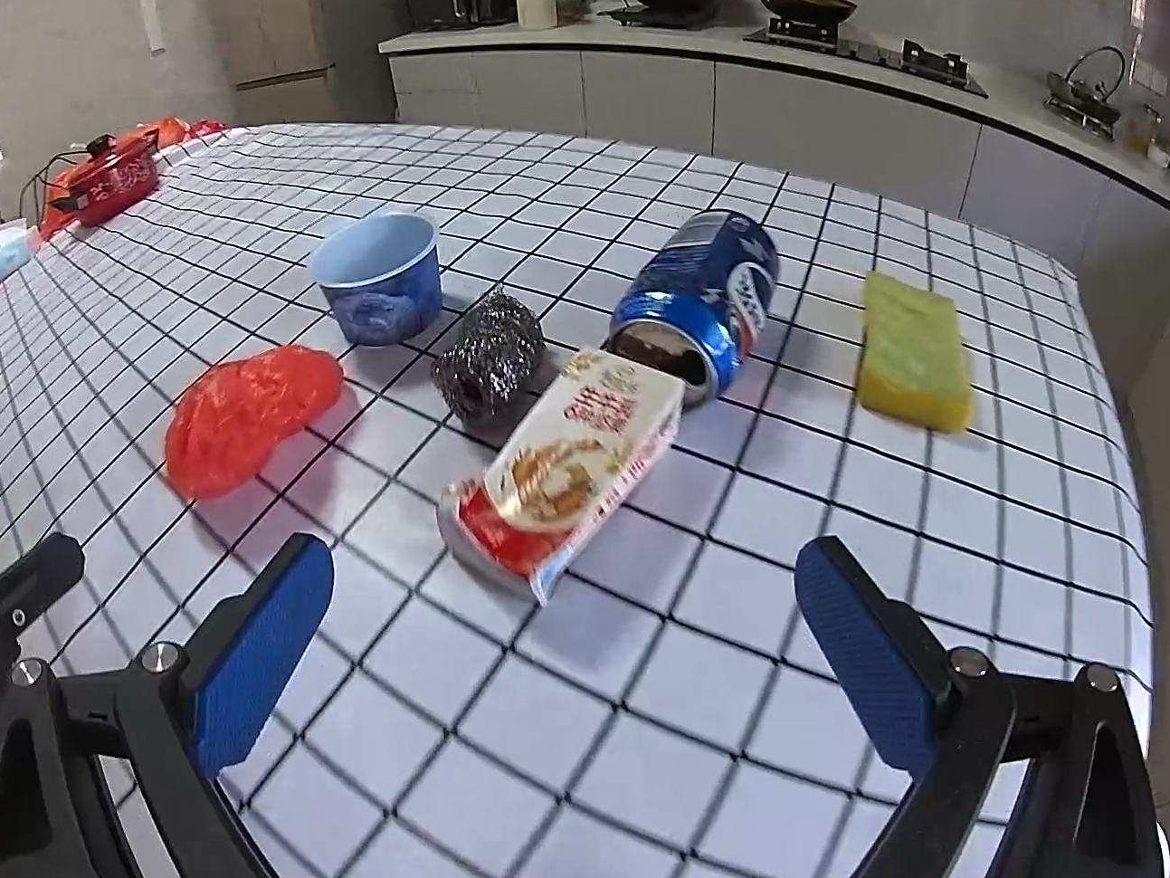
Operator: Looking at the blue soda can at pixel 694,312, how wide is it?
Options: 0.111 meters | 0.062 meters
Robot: 0.062 meters
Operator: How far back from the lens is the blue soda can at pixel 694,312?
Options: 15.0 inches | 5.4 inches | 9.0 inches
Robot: 9.0 inches
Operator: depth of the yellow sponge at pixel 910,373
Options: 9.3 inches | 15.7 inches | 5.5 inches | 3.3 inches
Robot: 9.3 inches
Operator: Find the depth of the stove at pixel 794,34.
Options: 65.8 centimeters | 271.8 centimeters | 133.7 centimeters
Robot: 133.7 centimeters
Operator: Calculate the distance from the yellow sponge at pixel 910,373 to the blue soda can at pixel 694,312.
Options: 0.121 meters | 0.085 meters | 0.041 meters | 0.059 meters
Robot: 0.121 meters
